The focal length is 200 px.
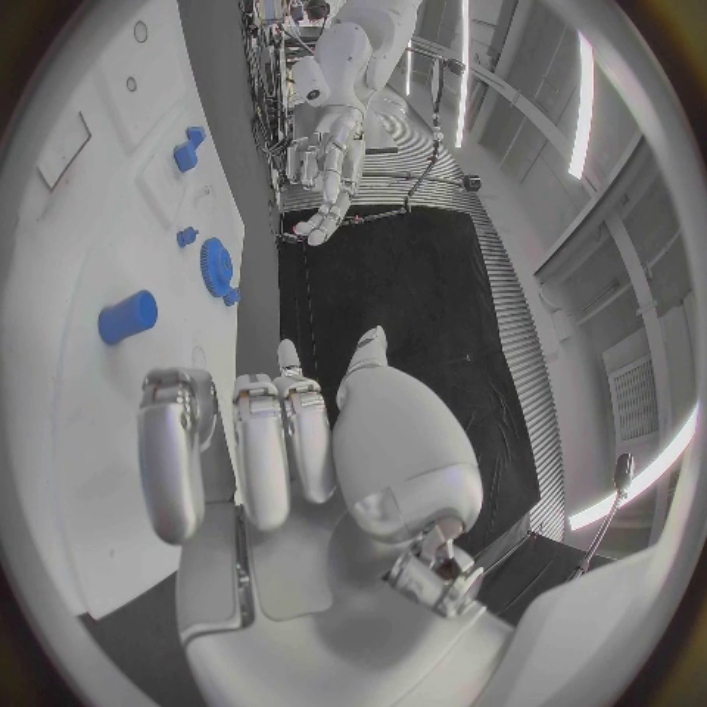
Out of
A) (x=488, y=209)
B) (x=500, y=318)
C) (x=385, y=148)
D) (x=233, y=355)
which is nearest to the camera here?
(x=233, y=355)

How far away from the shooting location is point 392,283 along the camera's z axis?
1.12m

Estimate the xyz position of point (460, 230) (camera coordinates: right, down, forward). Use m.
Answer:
(0.873, -0.754, 1.267)

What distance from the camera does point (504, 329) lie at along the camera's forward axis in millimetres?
1217

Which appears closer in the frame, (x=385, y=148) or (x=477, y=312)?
(x=385, y=148)

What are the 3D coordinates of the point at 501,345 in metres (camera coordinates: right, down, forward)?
(1.119, -0.045, 1.177)

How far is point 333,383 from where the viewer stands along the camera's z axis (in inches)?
39.78

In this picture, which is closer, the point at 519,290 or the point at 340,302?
the point at 340,302

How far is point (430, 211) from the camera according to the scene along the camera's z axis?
1247 mm

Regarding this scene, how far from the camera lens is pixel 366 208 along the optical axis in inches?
43.45

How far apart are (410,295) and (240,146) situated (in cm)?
102.3

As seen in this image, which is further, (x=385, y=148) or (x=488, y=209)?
(x=488, y=209)

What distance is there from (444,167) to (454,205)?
2.509 ft

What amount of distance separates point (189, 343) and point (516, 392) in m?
1.62

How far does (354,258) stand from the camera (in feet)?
3.69

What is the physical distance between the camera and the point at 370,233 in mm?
1162

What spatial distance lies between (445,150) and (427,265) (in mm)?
1906

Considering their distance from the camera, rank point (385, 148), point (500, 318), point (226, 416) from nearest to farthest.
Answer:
point (226, 416), point (385, 148), point (500, 318)

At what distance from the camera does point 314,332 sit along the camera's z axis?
40.98 inches

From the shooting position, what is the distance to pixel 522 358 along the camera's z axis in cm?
117.4

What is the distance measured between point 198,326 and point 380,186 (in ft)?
4.51

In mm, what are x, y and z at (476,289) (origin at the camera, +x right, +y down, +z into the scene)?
(930, -366, 1216)

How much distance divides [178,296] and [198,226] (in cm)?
8.2
